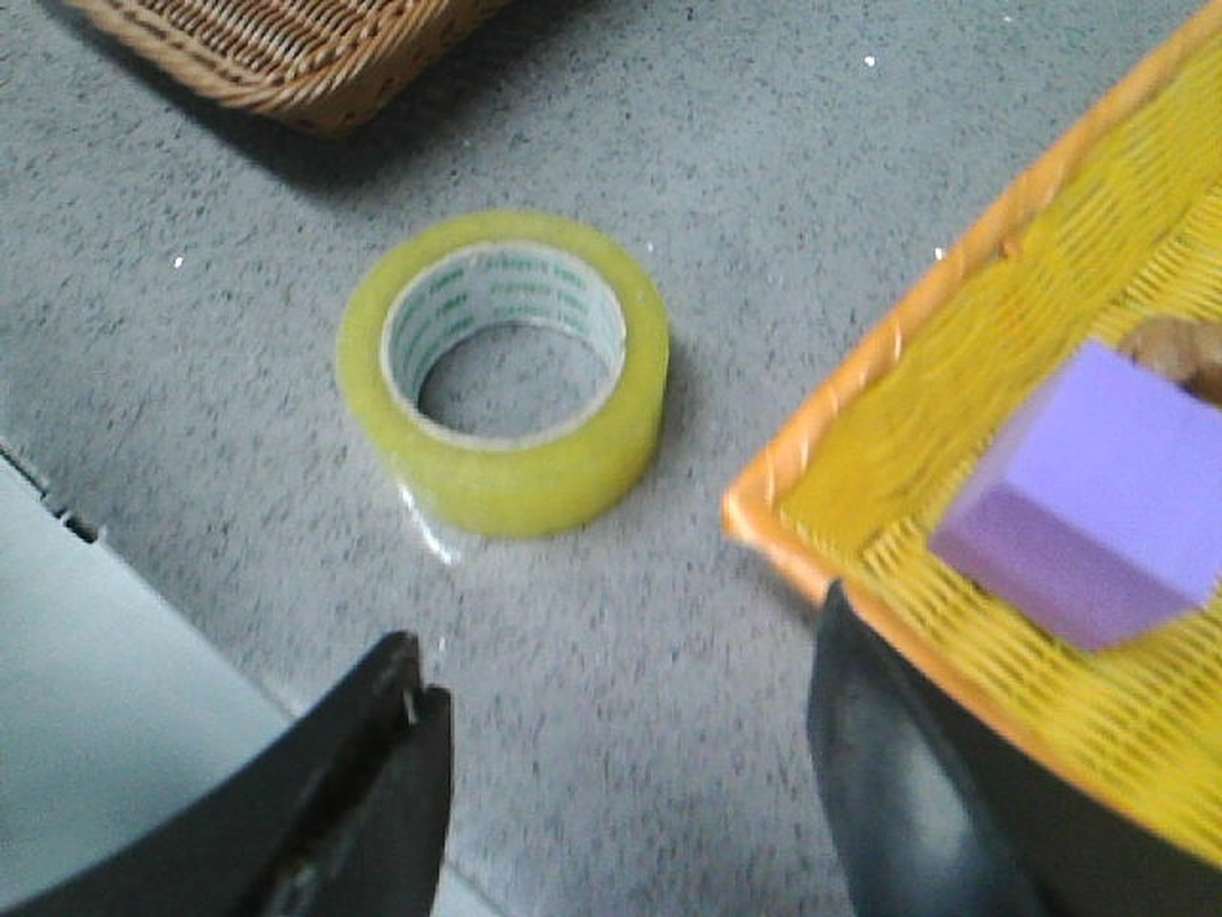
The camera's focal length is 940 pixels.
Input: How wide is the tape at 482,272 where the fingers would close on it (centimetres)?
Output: 10.7 cm
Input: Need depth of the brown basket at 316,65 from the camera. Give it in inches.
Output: 13.5 in
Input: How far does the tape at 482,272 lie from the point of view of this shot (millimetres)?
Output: 341 mm
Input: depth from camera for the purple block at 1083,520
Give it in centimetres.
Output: 25.4 cm
